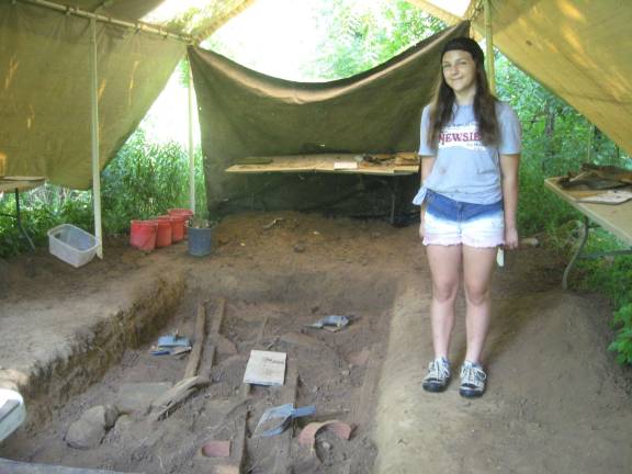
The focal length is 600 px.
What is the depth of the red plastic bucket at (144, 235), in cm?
615.2
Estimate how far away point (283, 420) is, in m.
3.463
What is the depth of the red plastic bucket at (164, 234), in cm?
638.7
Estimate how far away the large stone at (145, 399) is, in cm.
396.3
